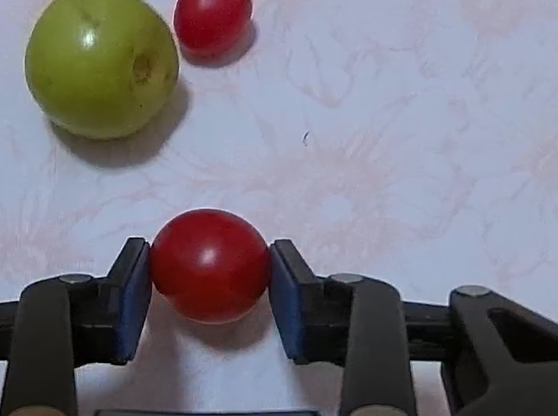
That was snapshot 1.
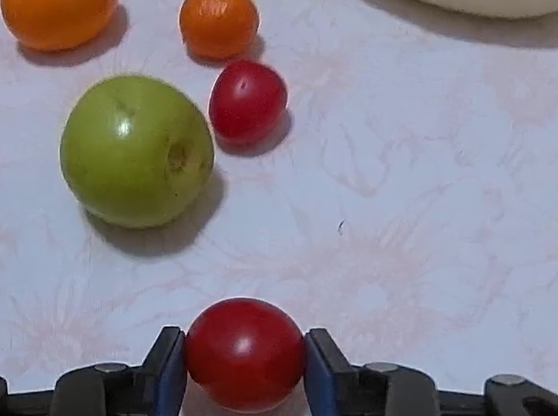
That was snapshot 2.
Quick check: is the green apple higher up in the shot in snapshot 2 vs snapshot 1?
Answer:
no
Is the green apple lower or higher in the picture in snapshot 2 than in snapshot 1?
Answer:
lower
